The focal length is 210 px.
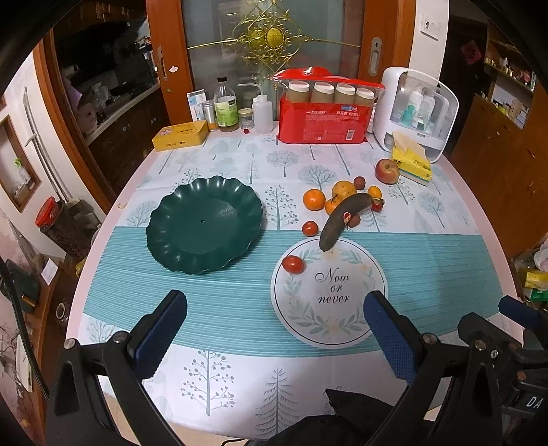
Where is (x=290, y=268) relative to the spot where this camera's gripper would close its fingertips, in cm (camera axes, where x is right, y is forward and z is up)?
(2.8, 20.2, -2.2)

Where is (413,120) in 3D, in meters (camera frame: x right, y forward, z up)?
(0.443, 0.483, 0.354)

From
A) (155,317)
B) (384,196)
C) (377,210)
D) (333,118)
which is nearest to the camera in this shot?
(155,317)

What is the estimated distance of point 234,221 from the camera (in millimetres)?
410

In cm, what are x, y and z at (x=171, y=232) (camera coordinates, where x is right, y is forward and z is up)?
(-20.6, 39.5, 0.1)

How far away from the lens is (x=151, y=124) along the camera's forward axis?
4.969ft

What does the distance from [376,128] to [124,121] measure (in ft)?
5.443

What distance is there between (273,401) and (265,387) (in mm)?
25

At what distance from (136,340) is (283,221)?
1.202ft

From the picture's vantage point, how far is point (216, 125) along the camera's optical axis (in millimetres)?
654

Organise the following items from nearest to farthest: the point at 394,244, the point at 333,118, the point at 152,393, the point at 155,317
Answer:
the point at 155,317
the point at 152,393
the point at 394,244
the point at 333,118

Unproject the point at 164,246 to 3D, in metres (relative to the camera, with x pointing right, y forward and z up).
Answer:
(-0.208, 0.367, -0.026)

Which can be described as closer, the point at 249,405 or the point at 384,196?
the point at 249,405

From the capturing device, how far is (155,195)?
0.475m

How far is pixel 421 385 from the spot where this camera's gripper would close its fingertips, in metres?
0.103

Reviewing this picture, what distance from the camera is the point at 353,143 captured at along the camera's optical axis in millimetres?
603

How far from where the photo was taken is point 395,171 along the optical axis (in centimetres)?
44.3

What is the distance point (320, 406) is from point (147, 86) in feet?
8.063

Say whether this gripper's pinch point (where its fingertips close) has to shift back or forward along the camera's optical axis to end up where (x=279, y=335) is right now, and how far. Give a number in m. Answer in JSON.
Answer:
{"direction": "forward", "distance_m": 0.157}

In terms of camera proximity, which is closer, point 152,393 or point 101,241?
point 152,393

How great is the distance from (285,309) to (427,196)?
0.488 m

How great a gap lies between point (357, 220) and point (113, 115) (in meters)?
1.667

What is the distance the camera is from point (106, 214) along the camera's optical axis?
110.9 centimetres

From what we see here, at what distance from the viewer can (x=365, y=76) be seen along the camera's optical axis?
21.33 inches

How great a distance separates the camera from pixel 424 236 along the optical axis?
0.384m

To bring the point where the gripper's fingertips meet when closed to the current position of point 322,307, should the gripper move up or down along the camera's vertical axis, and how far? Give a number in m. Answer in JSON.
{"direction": "down", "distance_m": 0.083}

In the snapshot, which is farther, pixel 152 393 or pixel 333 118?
pixel 333 118
